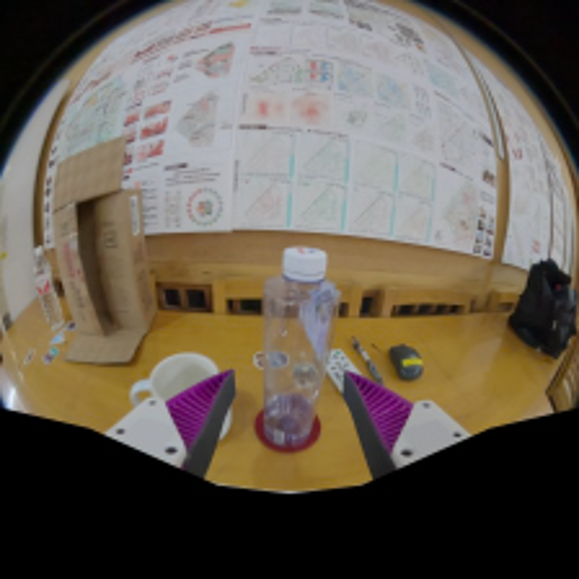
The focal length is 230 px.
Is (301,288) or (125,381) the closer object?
(301,288)

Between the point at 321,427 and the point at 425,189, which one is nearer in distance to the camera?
the point at 321,427

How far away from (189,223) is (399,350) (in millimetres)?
515

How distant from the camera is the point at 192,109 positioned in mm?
357

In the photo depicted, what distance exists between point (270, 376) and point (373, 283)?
0.460 metres

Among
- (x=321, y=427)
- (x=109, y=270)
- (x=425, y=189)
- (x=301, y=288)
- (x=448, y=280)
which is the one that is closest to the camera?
(x=301, y=288)

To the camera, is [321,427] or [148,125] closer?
[321,427]

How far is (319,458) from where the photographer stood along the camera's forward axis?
0.219 metres

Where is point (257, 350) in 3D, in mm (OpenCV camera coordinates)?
(-61, 116, 413)

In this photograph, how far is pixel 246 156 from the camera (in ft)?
1.379

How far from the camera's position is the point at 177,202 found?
0.445m

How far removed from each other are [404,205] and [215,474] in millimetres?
628

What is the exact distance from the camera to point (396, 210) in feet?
1.569

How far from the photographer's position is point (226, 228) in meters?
0.478

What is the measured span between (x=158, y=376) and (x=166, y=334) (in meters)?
0.241

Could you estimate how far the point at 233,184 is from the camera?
1.452 feet

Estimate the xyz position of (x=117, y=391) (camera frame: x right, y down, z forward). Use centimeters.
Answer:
(-28.5, 17.1, 25.8)

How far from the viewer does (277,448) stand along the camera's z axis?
23.1cm

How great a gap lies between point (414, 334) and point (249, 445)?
440 millimetres

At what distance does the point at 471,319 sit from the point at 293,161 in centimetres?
70.1

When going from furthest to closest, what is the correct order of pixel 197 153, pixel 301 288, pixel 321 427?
pixel 197 153
pixel 321 427
pixel 301 288

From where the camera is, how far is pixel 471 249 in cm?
52.2

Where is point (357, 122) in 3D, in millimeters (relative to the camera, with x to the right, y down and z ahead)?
(155, -377, 392)
